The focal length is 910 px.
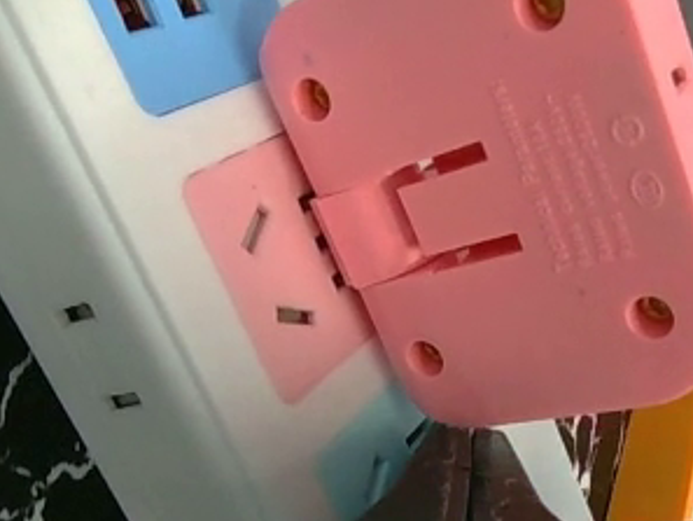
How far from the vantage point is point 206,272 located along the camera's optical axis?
0.394ft

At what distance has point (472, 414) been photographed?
136 millimetres

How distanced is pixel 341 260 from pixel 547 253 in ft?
0.105

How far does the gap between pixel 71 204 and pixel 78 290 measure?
12 millimetres

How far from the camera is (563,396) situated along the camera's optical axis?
0.124m

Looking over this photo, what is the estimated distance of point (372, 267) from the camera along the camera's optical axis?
5.21 inches

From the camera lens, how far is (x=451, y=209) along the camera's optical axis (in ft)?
0.401

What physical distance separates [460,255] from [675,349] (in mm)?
32

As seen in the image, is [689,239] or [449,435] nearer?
[689,239]

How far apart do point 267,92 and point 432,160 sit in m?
0.026

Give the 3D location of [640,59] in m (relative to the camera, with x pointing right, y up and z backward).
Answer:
(0.033, 0.023, -0.101)

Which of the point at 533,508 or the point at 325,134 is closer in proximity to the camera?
the point at 533,508

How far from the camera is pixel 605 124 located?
0.347ft

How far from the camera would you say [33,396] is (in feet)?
0.485

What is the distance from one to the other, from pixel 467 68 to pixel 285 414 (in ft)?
0.170

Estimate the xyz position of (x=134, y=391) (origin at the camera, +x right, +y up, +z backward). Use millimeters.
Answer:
(-27, -17, -121)

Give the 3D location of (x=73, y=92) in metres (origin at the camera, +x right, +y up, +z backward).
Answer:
(-0.031, 0.019, -0.111)

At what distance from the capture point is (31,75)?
109 mm

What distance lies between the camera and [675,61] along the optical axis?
0.105 metres

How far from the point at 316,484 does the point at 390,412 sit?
0.019m

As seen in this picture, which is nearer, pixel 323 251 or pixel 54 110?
pixel 54 110
